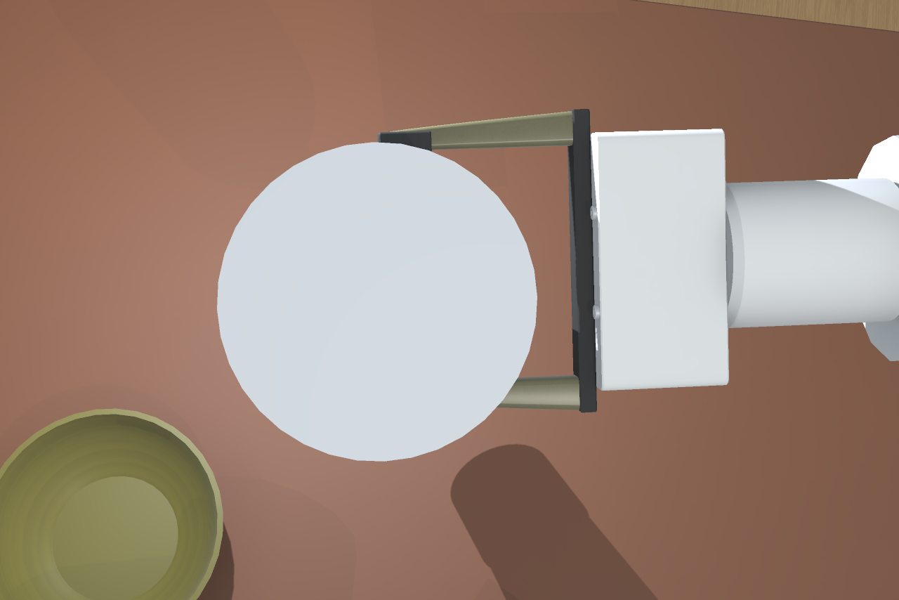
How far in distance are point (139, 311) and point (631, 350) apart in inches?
15.42

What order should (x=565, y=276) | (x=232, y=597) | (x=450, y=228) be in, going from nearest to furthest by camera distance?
(x=450, y=228)
(x=232, y=597)
(x=565, y=276)

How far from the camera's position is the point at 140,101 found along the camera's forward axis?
0.830 meters

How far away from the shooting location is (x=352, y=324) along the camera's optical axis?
0.330 meters

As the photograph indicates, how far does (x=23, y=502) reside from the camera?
734 mm

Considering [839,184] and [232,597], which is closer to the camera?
[839,184]

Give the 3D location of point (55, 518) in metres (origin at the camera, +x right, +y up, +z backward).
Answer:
(-0.210, -0.117, -0.743)

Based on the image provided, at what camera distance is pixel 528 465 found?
2.466ft

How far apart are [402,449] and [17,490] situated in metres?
0.457

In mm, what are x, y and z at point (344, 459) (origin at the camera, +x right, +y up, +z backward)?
(-57, -87, -755)

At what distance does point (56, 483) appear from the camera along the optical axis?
0.743 meters

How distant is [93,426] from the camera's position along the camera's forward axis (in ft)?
2.415

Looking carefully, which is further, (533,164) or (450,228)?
(533,164)

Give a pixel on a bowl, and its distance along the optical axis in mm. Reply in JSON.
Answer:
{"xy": [108, 512], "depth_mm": 744}

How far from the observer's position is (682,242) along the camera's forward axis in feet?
1.553

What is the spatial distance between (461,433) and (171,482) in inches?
17.38

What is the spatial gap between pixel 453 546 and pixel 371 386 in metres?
0.422

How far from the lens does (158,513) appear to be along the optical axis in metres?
0.744
